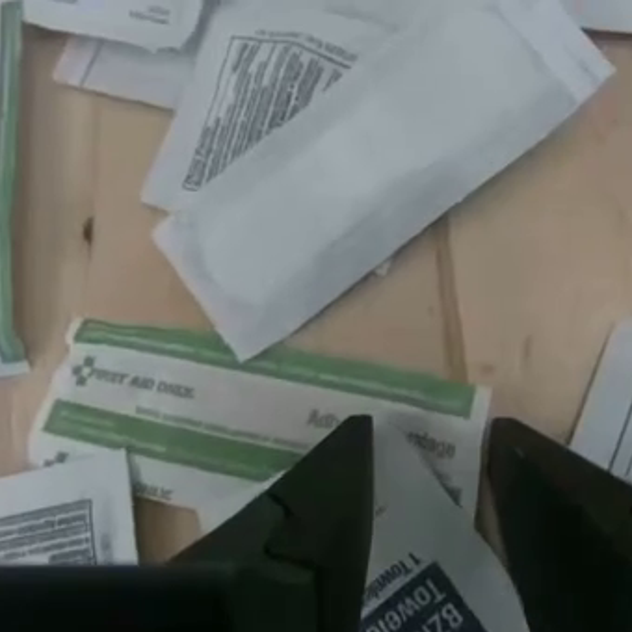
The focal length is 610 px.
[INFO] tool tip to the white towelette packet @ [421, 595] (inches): 1.1
